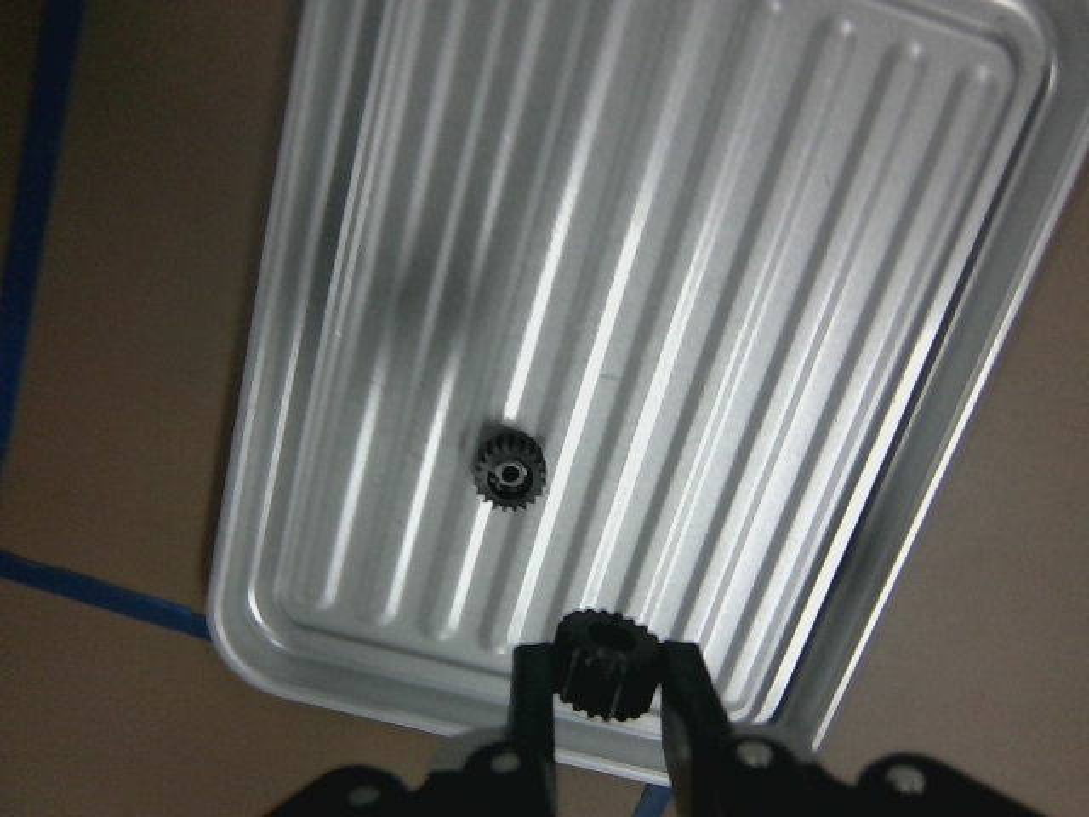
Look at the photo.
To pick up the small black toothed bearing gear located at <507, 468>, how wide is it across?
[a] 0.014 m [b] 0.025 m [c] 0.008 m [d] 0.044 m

[b] 0.025 m

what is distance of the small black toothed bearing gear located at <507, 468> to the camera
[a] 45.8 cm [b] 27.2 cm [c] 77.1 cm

[b] 27.2 cm

